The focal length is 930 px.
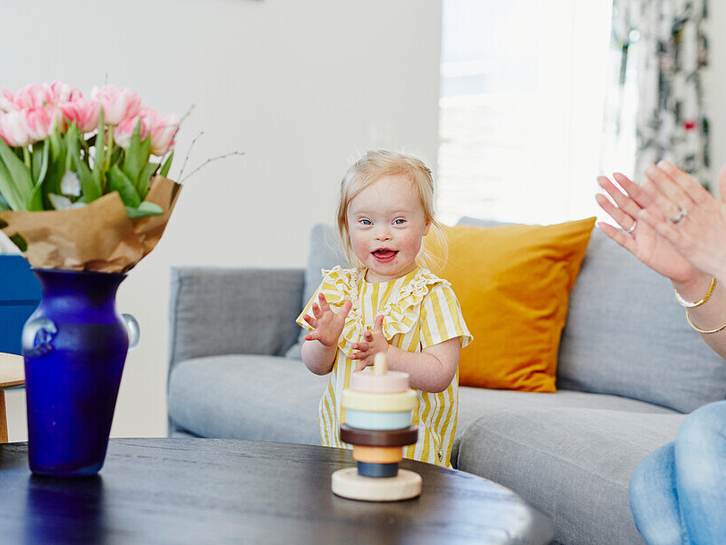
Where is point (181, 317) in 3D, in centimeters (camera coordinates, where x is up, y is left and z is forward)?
(-12, 49, 254)

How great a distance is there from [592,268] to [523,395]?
39 centimetres

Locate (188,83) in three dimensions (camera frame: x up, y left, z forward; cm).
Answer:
(65, 60, 321)

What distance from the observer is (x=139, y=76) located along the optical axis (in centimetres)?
312

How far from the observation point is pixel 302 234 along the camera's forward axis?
3480 millimetres

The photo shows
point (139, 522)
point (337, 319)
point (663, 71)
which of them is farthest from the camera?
point (663, 71)

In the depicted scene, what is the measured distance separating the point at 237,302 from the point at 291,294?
171 mm

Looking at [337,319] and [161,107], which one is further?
[161,107]

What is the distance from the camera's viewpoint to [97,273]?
1014 mm

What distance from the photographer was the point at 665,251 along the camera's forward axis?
1.18 meters

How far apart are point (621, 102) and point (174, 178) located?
2.24m

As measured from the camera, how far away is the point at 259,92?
133 inches

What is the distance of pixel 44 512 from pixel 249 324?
171cm

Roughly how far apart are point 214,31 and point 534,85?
1.80 m

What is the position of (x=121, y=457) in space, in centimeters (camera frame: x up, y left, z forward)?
(-23, 30, 117)

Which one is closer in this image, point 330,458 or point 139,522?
point 139,522

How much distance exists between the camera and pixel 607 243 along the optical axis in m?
2.27

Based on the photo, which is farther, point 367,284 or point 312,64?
point 312,64

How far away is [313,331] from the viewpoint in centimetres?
135

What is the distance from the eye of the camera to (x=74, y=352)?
1.01 m

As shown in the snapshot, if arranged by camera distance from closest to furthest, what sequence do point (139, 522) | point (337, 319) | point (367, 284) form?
point (139, 522)
point (337, 319)
point (367, 284)

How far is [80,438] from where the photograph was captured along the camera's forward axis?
1.04m

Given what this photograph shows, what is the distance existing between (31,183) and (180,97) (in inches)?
90.0
